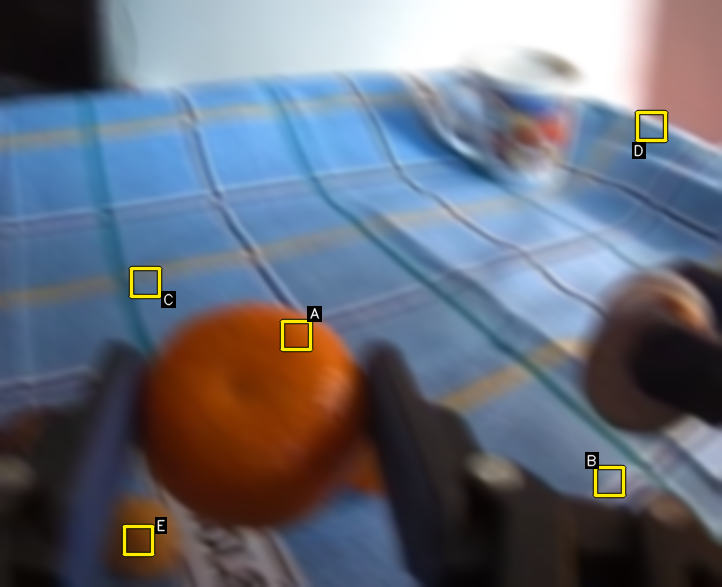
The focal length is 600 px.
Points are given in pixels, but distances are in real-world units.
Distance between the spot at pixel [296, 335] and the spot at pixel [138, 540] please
10 centimeters.
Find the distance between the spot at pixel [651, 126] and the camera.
48 centimeters.
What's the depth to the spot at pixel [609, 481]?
21 centimeters.
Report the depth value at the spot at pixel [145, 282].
31 centimeters.
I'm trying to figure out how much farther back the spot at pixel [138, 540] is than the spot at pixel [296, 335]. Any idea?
4 centimeters.
